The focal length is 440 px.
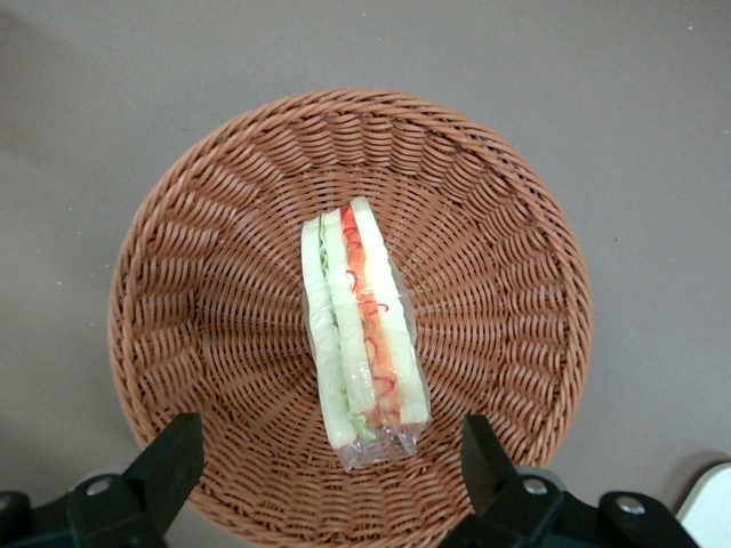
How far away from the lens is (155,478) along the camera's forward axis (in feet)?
0.382

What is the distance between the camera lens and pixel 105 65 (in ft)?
0.977

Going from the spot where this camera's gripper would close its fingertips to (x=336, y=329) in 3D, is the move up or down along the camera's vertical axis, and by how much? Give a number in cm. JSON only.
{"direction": "up", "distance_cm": 2.8}

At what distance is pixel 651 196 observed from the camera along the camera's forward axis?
0.324 metres

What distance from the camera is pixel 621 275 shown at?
32.8cm

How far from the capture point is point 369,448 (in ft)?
0.646

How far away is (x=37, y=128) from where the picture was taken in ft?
0.980

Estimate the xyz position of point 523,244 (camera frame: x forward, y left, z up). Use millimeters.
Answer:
(284, -100, 23)

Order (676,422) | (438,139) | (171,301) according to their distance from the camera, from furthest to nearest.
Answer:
(676,422)
(171,301)
(438,139)

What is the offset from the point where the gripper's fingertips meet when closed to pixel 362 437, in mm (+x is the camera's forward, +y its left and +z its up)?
(32, -10, -17)

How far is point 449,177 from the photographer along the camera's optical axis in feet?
0.951

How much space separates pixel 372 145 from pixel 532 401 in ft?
0.643

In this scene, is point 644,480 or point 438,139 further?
point 644,480

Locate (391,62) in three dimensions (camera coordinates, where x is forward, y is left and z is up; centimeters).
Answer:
(30.7, -1.6, 15.2)

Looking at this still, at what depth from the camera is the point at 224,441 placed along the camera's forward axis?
30.1 centimetres

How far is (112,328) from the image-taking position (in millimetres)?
264

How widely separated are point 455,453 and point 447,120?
22.2cm

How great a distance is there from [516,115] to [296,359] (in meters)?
0.233

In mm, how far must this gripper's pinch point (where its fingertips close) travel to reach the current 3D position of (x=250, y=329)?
162

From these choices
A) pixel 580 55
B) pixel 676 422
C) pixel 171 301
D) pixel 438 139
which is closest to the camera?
pixel 438 139

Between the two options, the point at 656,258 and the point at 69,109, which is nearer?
the point at 69,109

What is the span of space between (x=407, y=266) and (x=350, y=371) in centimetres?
11.6

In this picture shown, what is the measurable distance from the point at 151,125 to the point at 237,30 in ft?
0.287

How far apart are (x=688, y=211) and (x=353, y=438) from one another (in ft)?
0.991

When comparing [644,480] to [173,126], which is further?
[644,480]

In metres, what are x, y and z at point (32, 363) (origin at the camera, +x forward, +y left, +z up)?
(0.311, 0.237, -0.059)

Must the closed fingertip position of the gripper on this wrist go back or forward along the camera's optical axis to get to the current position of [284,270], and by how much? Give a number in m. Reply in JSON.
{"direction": "forward", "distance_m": 0.139}
